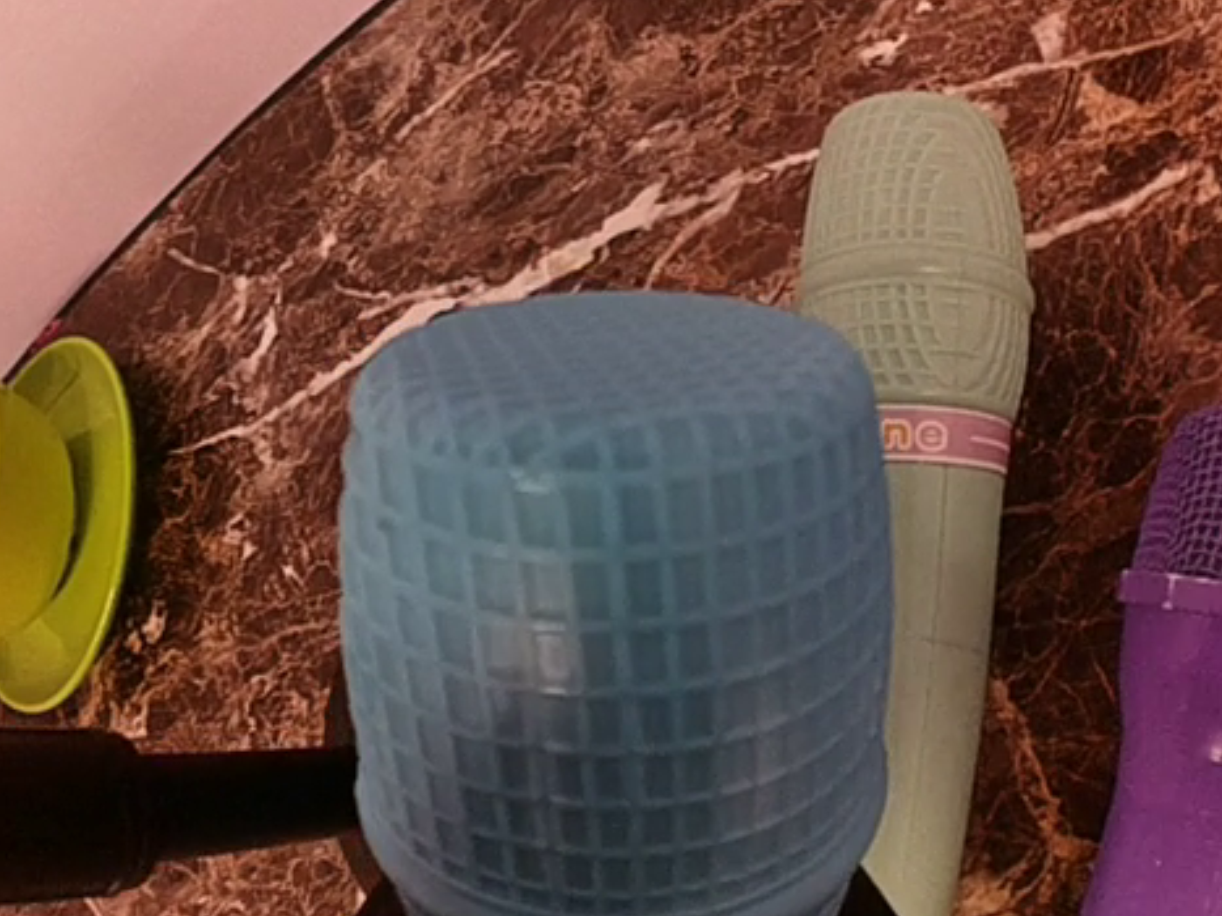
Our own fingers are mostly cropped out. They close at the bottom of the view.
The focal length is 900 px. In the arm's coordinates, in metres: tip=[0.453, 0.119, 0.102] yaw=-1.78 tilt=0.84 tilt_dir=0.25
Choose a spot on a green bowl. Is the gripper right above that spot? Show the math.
Green bowl: at (1, 456)
Spot straight below the gripper: (622, 889)
Offset right in the picture ~ -0.255 m
Offset up in the picture ~ 0.091 m
Picture right, in the arm's axes = (cos(yaw), sin(yaw)) = (cos(-1.78), sin(-1.78)) = (-0.208, -0.978)
Picture up, in the arm's axes = (-sin(yaw), cos(yaw)) = (0.978, -0.208)
Move = offset right * picture right + offset up * picture up = -0.255 * (-0.208, -0.978) + 0.091 * (0.978, -0.208) = (0.142, 0.230) m
Goal = tip + move = (0.453, 0.119) + (0.142, 0.230) = (0.595, 0.349) m
Distance to move = sqrt(0.142**2 + 0.230**2) = 0.270 m
Lined up (within 0.02 m)? 0.270 >= 0.02, so no
